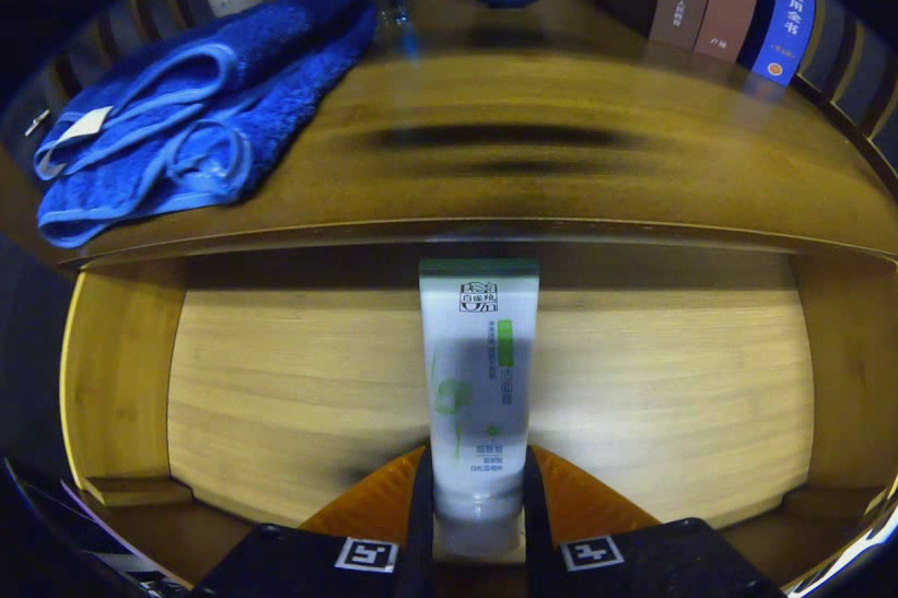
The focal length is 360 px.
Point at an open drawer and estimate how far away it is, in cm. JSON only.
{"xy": [298, 389], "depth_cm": 20.0}
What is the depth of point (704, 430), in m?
0.177
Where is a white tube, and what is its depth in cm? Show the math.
Location: (478, 377)
Endpoints: (429, 409), (528, 409)
Apparent size = 528 - 429 = 99 px
Actual size ≈ 3.2 cm
Distance from the camera = focal length * actual size / apparent size = 360 * 3.2 / 99 = 11.6 cm
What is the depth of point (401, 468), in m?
0.117
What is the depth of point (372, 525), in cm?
7.5
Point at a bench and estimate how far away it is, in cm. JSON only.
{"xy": [539, 169], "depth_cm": 9.4}
